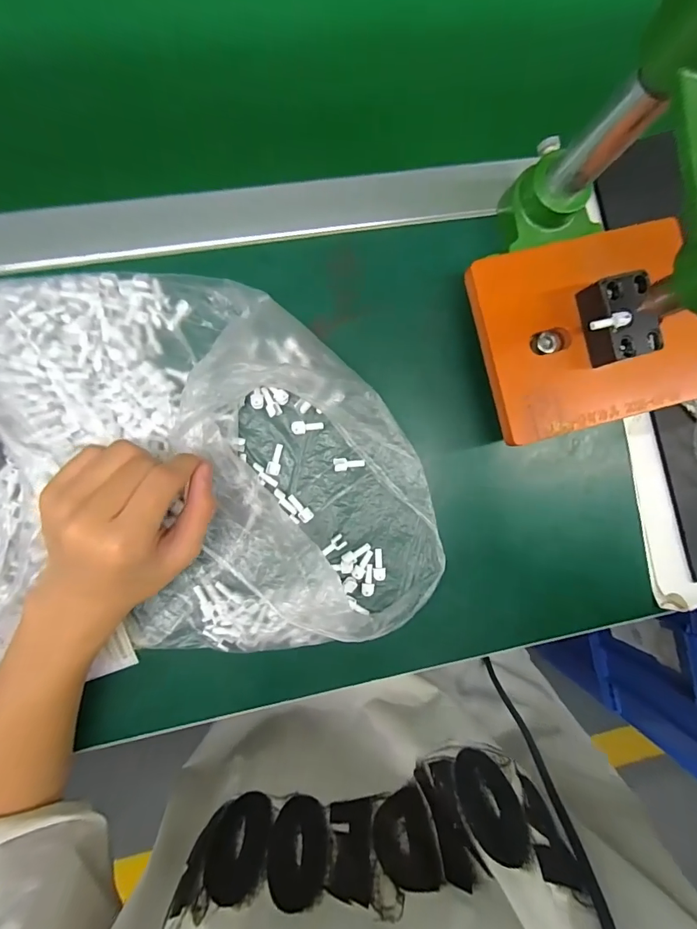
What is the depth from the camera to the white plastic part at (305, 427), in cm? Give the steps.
Edges: (291, 428), (324, 425)
True size across the line of sight ~ 2.5 cm
Size in the image = sqrt((324 - 291)**2 + (428 - 425)**2) = 33 px
Focal length ~ 430 px
Distance = focal length * true size / size in the image = 430 * 2.5 / 33 = 32.6 cm
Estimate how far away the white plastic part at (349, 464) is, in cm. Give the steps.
Edges: (333, 465), (365, 464)
True size across the line of sight ~ 2.4 cm
Size in the image = sqrt((365 - 333)**2 + (465 - 464)**2) = 32 px
Distance = focal length * true size / size in the image = 430 * 2.4 / 32 = 32.2 cm
